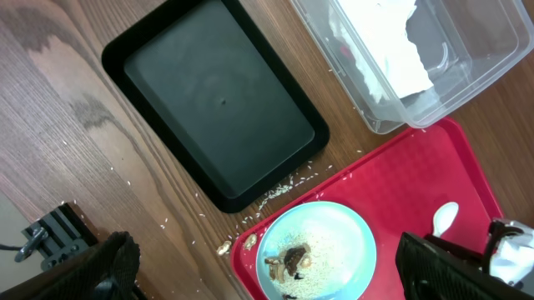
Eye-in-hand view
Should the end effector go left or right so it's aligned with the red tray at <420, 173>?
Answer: I'm going with right.
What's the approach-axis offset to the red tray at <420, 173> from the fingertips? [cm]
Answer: 30 cm or so.
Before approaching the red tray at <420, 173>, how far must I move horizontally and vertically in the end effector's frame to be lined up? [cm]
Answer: The in-plane displacement from the gripper axis to the red tray at <420, 173> amounts to 24 cm right and 15 cm down.
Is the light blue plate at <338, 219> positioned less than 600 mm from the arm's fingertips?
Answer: Yes.
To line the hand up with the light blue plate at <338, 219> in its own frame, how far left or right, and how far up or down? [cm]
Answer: Move the gripper 11 cm right and 21 cm down.
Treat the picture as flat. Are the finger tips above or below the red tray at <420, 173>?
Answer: In the picture, the finger tips are below the red tray at <420, 173>.
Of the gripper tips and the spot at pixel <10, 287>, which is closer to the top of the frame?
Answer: The gripper tips are nearer the top of the frame than the spot at pixel <10, 287>.
